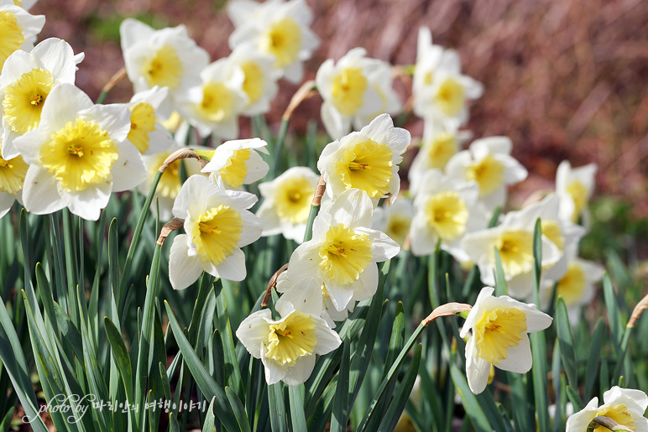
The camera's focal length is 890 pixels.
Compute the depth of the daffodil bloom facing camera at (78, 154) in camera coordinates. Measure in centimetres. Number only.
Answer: 66.4
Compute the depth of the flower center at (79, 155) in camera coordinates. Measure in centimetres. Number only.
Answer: 66.5
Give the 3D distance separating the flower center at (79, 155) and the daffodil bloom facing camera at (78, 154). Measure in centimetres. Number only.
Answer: 0.1
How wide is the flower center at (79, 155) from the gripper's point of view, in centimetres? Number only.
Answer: 5.7
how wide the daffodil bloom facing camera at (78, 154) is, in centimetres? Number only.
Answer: 8.5
